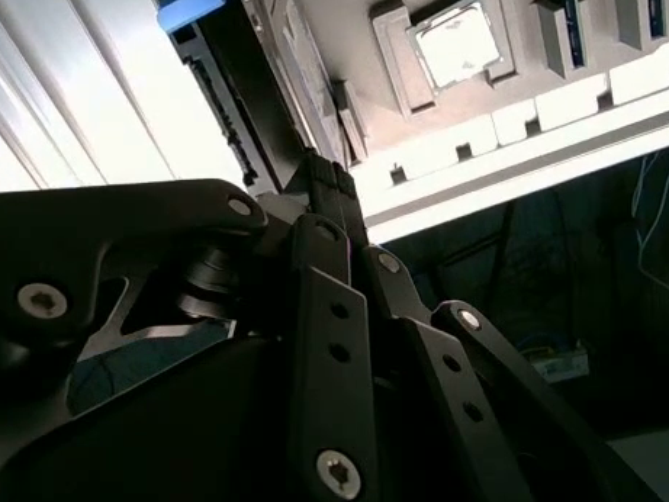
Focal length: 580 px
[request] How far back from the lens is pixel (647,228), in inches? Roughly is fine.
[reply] 55
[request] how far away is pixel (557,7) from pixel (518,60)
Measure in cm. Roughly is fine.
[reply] 3
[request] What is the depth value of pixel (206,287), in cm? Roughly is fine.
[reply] 11
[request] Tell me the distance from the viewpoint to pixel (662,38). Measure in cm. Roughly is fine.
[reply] 28
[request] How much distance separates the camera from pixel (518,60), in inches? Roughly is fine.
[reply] 12
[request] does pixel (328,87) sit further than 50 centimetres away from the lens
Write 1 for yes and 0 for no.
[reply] 0
